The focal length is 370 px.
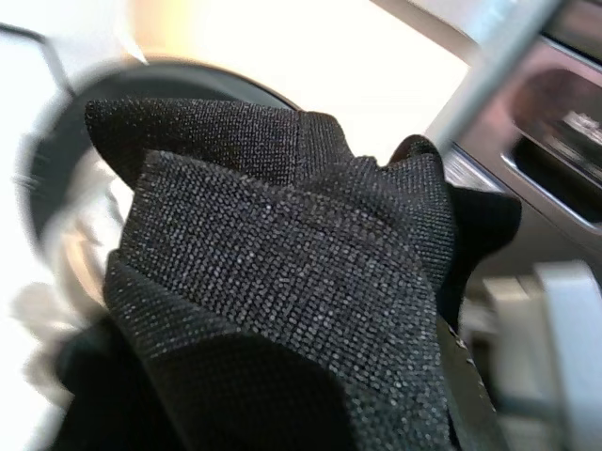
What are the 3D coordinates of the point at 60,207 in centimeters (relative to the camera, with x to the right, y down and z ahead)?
(-25.9, -2.4, 39.8)

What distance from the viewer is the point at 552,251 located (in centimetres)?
30.4

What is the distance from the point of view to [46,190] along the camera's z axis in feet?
1.319

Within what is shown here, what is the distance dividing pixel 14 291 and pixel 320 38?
69.9 centimetres

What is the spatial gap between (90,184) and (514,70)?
0.387 metres

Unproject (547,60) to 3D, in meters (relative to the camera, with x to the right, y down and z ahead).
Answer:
(0.198, -0.135, 0.291)

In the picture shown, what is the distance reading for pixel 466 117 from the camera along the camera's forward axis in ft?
1.103

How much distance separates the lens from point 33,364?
2.013 ft

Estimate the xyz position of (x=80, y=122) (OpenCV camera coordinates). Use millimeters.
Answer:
(-205, -101, 344)

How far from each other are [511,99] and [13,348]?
31.17 inches

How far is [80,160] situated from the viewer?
366mm

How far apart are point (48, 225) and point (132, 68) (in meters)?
0.219

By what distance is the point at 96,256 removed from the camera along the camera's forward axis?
351 mm

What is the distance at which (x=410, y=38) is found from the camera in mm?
353

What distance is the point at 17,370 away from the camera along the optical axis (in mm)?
594

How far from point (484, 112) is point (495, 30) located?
2.70 inches

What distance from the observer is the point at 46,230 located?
42.1cm

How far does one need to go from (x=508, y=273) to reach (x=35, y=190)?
49.6 centimetres
